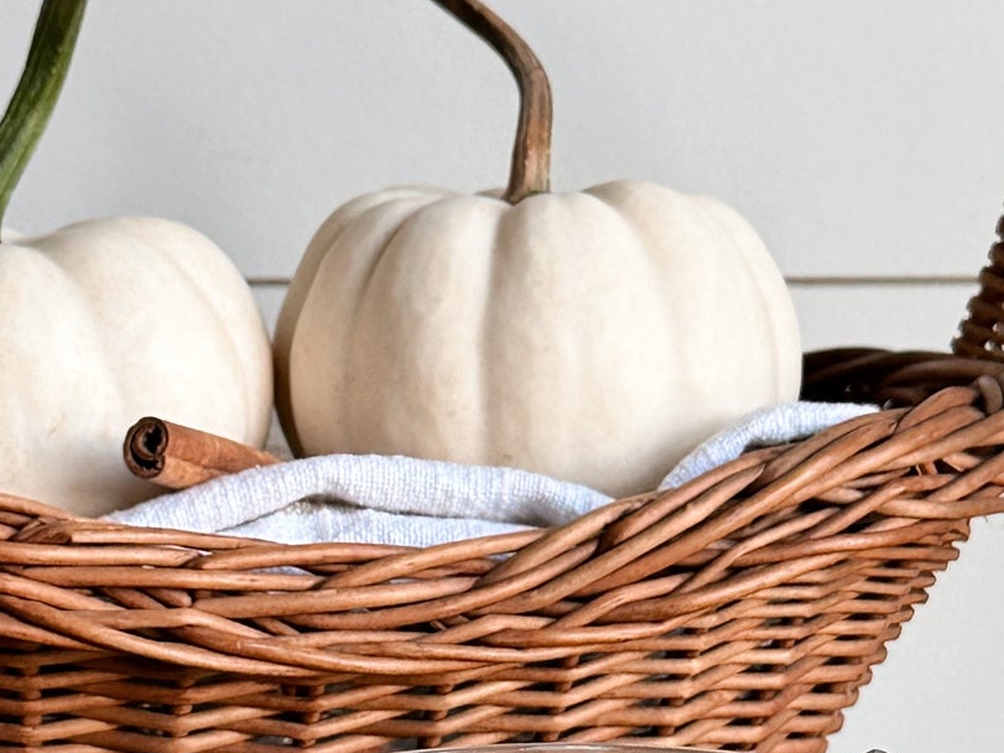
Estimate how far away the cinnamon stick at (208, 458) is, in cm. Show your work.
Edges: (134, 423), (275, 464)
Physical size: about 4.1 cm
Size in pixels = sqrt((275 - 134)^2 + (464 - 423)^2) = 147 px
Focal length: about 2100 px
Depth = focal length * physical size / size in pixels = 2100 * 4.1 / 147 = 58.6 cm
